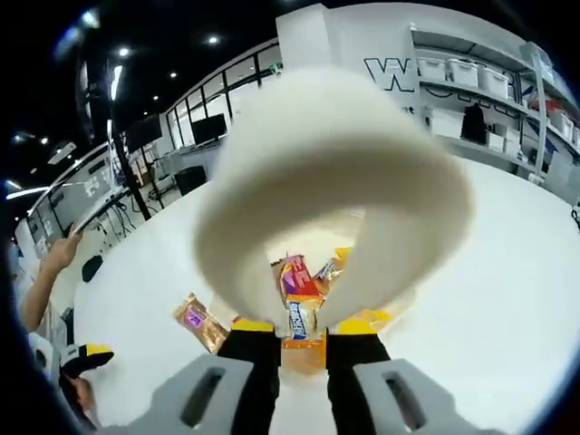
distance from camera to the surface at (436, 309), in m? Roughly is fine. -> Depth: 0.15 m.
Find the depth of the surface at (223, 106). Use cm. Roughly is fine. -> Roughly 338 cm.
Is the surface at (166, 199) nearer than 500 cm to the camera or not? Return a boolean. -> true
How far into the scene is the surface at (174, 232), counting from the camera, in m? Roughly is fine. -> About 0.37 m.
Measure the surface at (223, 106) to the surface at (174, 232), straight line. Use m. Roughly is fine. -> Roughly 4.28 m in a straight line.
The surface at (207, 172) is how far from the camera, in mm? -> About 2182 mm.
